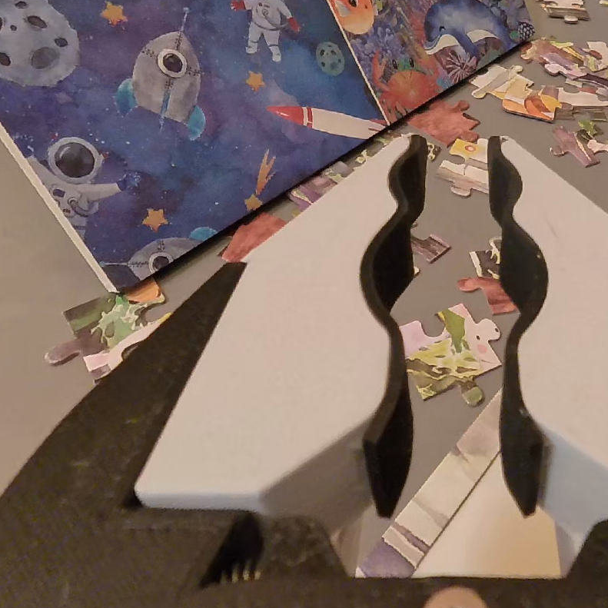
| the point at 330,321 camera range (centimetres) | 8.8 |
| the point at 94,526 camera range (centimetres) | 7.2 |
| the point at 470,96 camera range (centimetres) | 33.6 |
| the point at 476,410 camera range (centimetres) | 22.1 |
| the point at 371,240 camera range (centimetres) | 10.1 |
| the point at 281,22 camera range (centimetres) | 27.9 |
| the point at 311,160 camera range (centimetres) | 29.2 |
